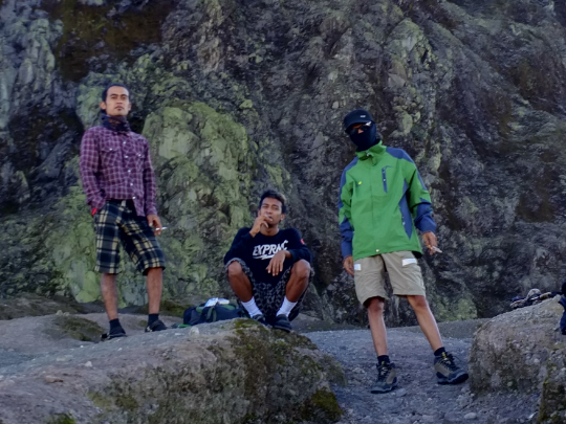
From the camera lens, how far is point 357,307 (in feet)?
111

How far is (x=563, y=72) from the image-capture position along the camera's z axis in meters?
49.8

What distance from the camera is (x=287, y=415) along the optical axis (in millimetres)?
8112

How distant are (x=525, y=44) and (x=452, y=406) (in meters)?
43.9

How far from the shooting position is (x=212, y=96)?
115 ft

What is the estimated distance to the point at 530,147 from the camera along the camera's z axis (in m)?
42.9

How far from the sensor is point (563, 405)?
7189mm

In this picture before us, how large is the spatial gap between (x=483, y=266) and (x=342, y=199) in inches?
1149

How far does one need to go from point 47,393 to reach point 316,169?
3160cm

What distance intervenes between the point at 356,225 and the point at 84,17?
96.4ft

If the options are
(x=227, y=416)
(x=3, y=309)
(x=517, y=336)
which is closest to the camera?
(x=227, y=416)

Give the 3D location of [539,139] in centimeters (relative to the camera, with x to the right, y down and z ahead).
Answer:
(1246, -364, 4333)

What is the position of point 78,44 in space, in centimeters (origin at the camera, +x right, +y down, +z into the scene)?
(-865, -706, 3547)

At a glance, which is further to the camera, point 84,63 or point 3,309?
point 84,63

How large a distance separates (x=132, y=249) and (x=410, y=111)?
98.6 feet

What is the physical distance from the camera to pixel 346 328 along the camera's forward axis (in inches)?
752

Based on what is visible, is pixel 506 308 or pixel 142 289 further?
pixel 506 308

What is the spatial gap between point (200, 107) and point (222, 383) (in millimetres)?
27083

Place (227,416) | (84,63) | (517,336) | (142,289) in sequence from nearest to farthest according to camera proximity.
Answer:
1. (227,416)
2. (517,336)
3. (142,289)
4. (84,63)

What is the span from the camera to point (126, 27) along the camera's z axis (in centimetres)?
3638

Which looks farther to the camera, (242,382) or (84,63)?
(84,63)

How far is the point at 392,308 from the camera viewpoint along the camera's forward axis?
3335 centimetres

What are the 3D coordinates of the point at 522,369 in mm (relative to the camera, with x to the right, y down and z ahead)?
(2157, 1394, 8324)
